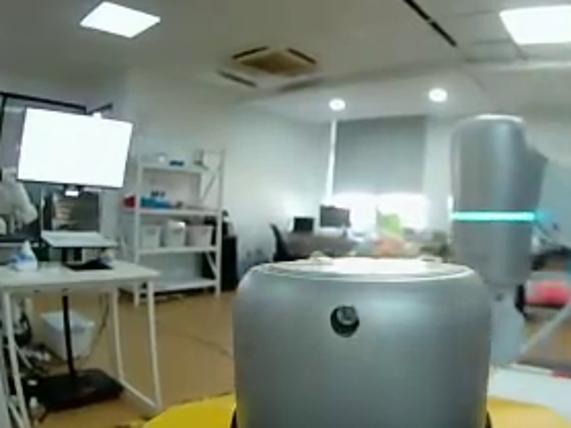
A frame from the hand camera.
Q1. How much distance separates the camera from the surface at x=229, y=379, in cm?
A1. It's 260.8 cm away.

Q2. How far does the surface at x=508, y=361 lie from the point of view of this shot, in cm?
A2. I'd estimate 43.0 cm.

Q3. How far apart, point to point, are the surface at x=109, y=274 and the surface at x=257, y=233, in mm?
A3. Close to 4183 mm.

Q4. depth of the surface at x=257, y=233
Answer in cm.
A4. It's 604.0 cm away.

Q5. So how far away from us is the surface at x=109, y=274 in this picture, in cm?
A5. About 187.8 cm.

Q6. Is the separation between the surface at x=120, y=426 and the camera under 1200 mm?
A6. nope

